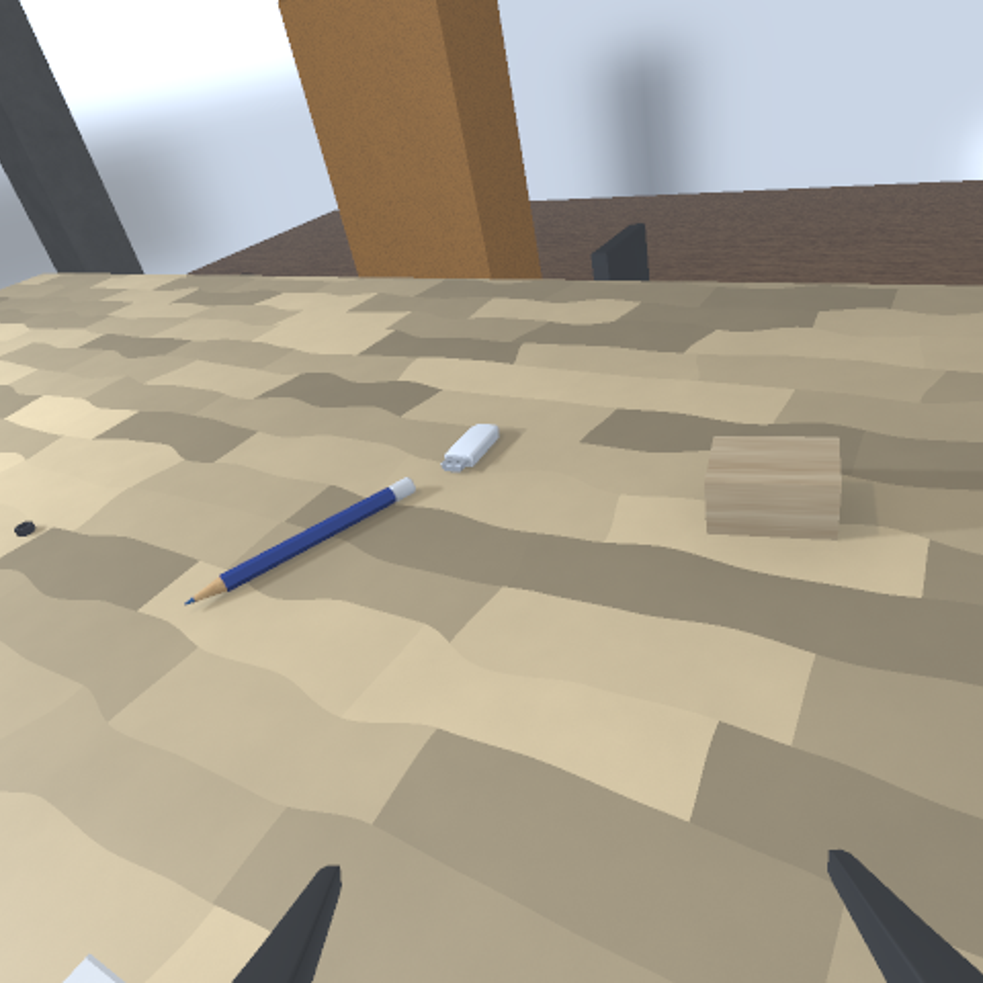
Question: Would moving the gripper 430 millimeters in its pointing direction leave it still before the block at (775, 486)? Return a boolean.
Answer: false

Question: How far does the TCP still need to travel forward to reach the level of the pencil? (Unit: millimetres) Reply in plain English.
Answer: The remaining forward travel before the fingers are even with the pencil is 264 millimeters.

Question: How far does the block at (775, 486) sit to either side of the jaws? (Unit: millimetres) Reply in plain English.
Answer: The left/right displacement of the block at (775, 486) relative to the tool tip is 100 millimeters right.

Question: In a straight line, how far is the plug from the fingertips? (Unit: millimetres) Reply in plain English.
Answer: The plug lies roughly 328 millimeters from the fingertips.

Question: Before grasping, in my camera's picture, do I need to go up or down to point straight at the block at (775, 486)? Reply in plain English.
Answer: In image space, the end effector points at the block at (775, 486) after moving up.

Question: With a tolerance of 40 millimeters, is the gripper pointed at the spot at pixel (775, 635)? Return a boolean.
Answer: false

